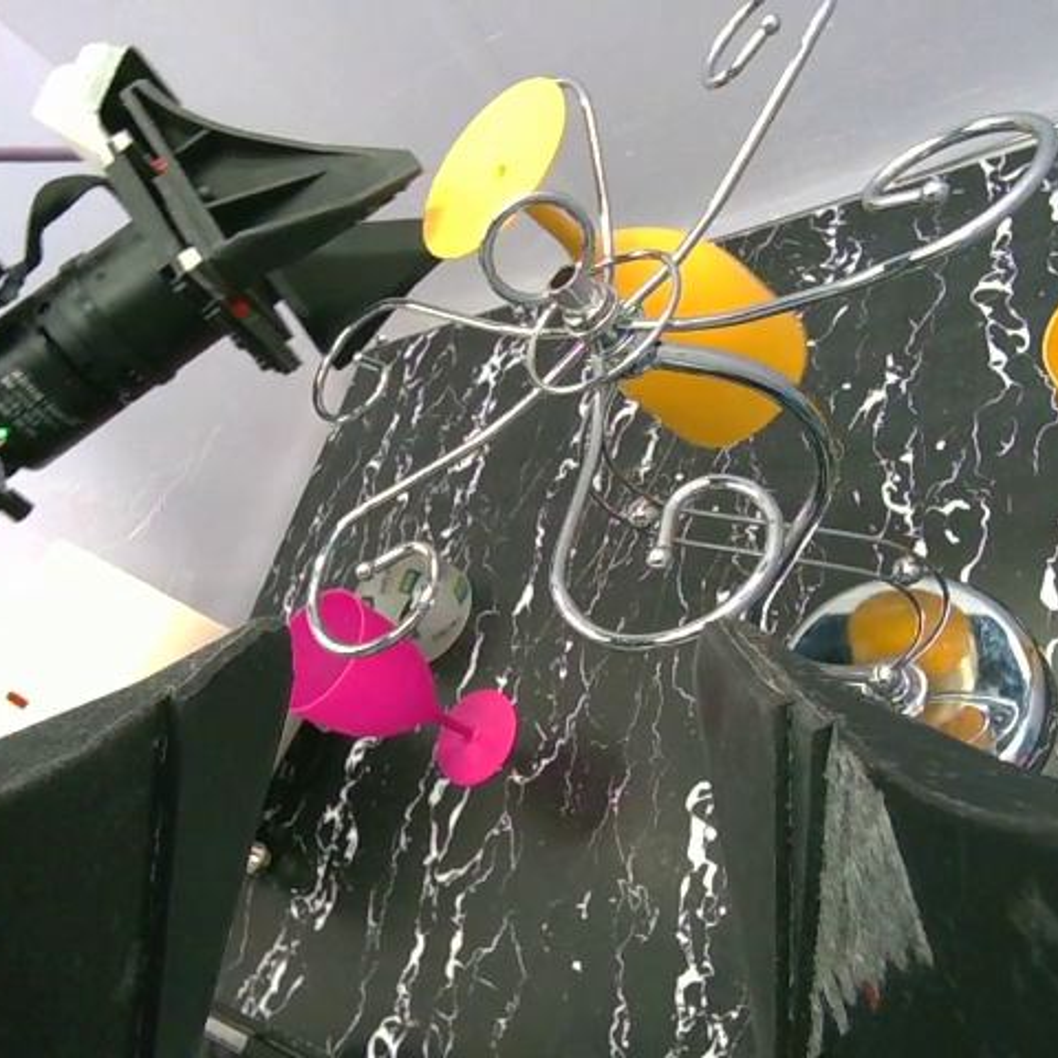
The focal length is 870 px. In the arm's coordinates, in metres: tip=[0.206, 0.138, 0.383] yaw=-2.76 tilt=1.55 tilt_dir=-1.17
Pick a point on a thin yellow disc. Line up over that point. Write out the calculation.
Thin yellow disc: at (501, 155)
Going straight down, the gripper lands at: (999, 980)
Error right in the picture ≈ -0.027 m
Error up in the picture ≈ 0.237 m
Picture right, in the arm's axes = (cos(yaw), sin(yaw)) = (cos(-2.76), sin(-2.76)) = (-0.928, -0.372)
Picture up, in the arm's axes = (-sin(yaw), cos(yaw)) = (0.372, -0.928)
Move = error right × picture right + error up × picture up = -0.027 × (-0.928, -0.372) + 0.237 × (0.372, -0.928) = (0.113, -0.210) m
New position = tip + move = (0.206, 0.138) + (0.113, -0.210) = (0.319, -0.072) m
Length of the move = √(0.113² + (-0.210)²) = 0.238 m
Already lined up (within 0.02 m)? 0.238 ≥ 0.02, so no
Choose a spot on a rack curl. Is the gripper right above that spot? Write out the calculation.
Rack curl: at (613, 340)
Going straight down, the gripper lands at: (999, 980)
Error right in the picture ≈ 0.000 m
Error up in the picture ≈ 0.132 m
Picture right, in the arm's axes = (cos(yaw), sin(yaw)) = (cos(-2.76), sin(-2.76)) = (-0.928, -0.372)
Picture up, in the arm's axes = (-sin(yaw), cos(yaw)) = (0.372, -0.928)
Move = error right × picture right + error up × picture up = 0.000 × (-0.928, -0.372) + 0.132 × (0.372, -0.928) = (0.049, -0.122) m
New position = tip + move = (0.206, 0.138) + (0.049, -0.122) = (0.255, 0.016) m
Length of the move = √(0.049² + (-0.122)²) = 0.131 m
Lined up (within 0.02 m)? 0.131 ≥ 0.02, so no
